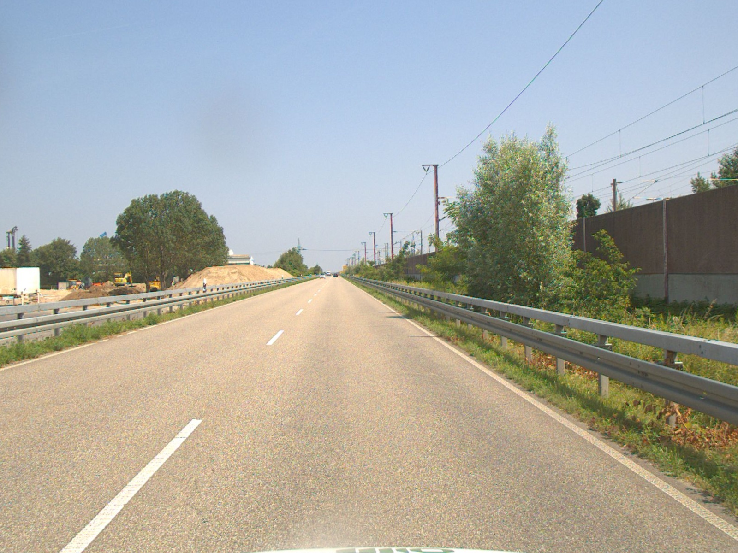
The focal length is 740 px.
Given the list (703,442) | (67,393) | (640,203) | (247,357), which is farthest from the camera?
(640,203)

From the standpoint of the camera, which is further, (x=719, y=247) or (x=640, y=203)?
(x=640, y=203)

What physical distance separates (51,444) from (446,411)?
4099 millimetres

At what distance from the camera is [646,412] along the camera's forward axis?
855 centimetres

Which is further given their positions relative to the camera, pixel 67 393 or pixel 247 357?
pixel 247 357

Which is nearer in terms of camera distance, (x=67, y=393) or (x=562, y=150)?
(x=67, y=393)

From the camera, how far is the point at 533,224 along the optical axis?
23422 mm

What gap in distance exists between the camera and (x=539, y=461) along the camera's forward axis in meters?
6.21

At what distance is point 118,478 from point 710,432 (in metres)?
5.43

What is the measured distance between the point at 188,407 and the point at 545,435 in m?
3.91

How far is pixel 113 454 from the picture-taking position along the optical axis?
613 cm

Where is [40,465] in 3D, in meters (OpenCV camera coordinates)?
(-2.58, 1.41, 5.80)

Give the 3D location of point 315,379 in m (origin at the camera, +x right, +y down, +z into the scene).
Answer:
(-0.76, 1.40, 10.57)

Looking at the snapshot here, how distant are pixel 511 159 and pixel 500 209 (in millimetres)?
1918

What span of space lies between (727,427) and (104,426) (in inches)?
242

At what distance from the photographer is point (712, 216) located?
67.4 feet

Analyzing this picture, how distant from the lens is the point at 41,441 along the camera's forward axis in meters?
6.77

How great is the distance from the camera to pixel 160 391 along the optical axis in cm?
951

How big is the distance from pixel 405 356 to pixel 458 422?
588 cm

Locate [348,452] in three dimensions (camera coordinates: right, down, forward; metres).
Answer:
(-0.17, 1.43, 6.36)

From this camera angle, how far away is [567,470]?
19.2 feet

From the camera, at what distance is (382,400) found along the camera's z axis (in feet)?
29.6

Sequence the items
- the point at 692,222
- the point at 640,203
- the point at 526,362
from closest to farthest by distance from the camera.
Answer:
the point at 526,362 < the point at 692,222 < the point at 640,203
